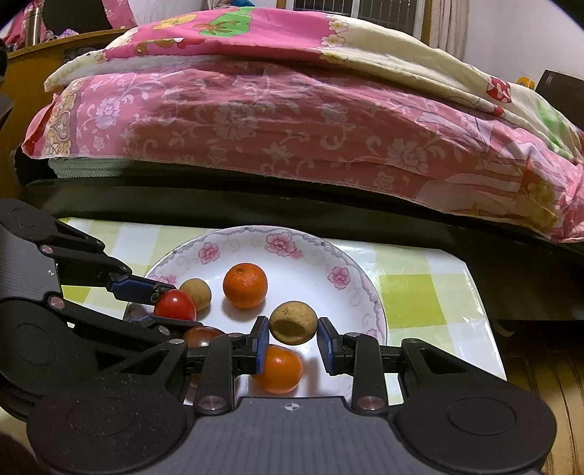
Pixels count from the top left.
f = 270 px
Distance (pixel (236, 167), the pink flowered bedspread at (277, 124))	5.8 centimetres.
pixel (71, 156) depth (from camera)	26.0 centimetres.
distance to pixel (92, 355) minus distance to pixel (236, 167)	-17.4 centimetres.
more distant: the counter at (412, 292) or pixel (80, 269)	The counter at (412, 292).
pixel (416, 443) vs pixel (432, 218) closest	Pixel (416, 443).
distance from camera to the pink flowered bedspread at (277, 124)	22.4 centimetres.
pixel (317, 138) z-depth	22.7 centimetres.
